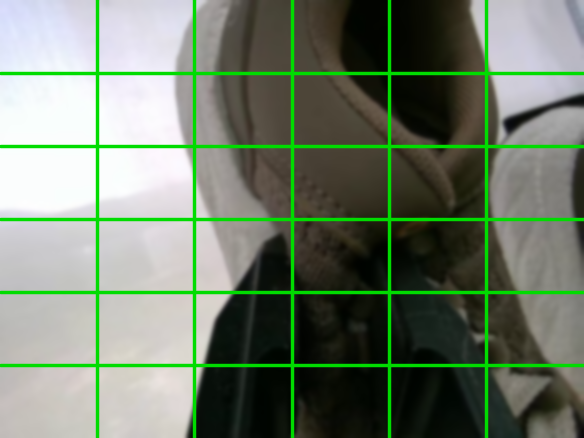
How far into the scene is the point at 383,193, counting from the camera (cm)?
6.7 centimeters.
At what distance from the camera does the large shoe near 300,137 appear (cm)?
7.2 centimeters.
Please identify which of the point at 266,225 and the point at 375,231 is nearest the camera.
The point at 375,231.
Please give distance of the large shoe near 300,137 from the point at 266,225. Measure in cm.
3.3 centimeters.
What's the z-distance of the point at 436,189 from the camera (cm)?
6.7 centimeters.
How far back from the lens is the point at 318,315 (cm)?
7.2 centimeters.
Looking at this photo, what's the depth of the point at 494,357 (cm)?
8.7 centimeters.
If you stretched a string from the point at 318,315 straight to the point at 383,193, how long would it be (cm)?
2.7 centimeters.
